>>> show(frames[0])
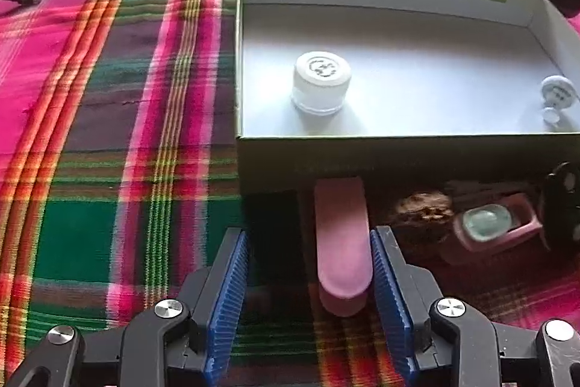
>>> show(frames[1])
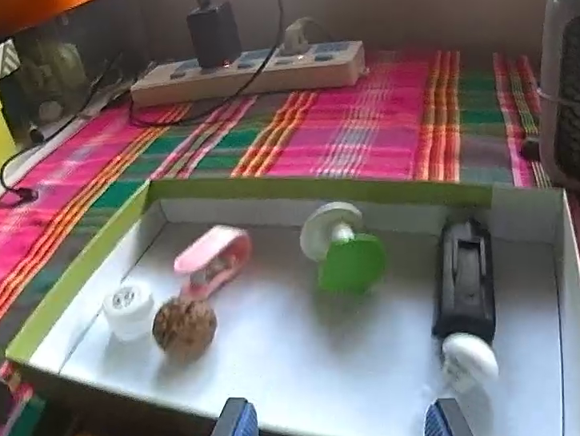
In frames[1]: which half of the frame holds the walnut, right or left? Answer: Left.
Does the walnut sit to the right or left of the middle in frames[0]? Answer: Right.
